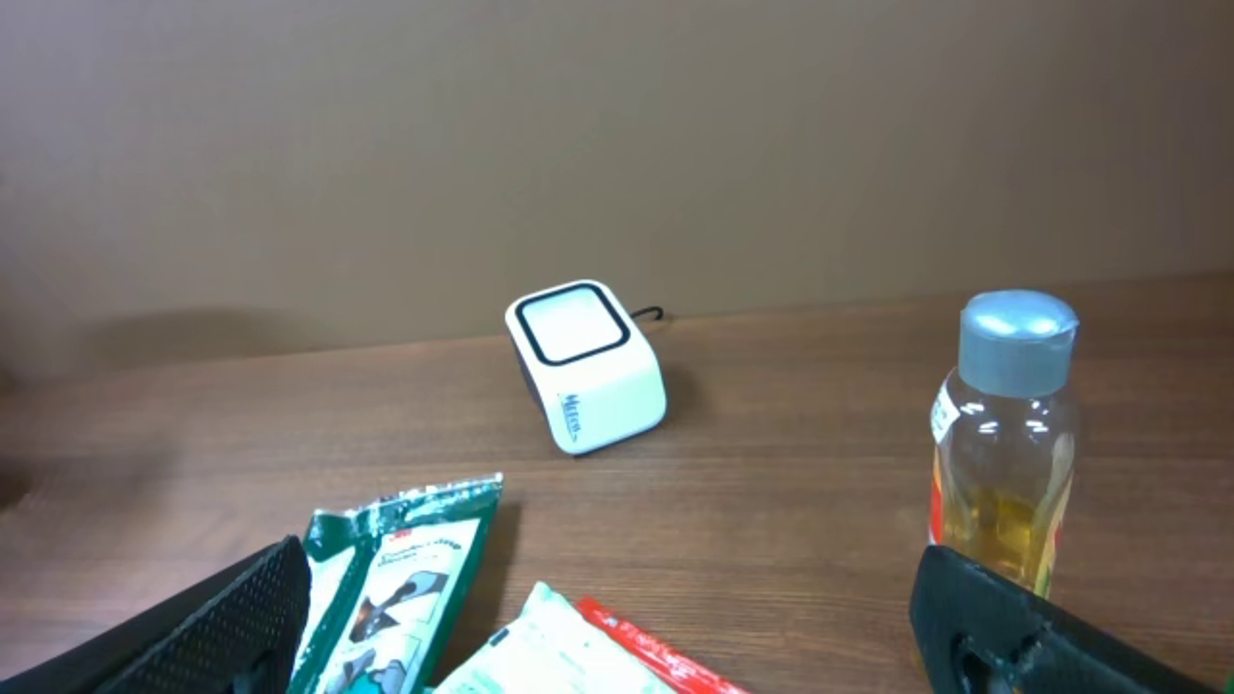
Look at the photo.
depth to the long green packet ... 33 cm
the pale teal pack depth value ... 27 cm
width of the white barcode scanner ... 9 cm
more remote of the white barcode scanner and the yellow bottle ... the white barcode scanner
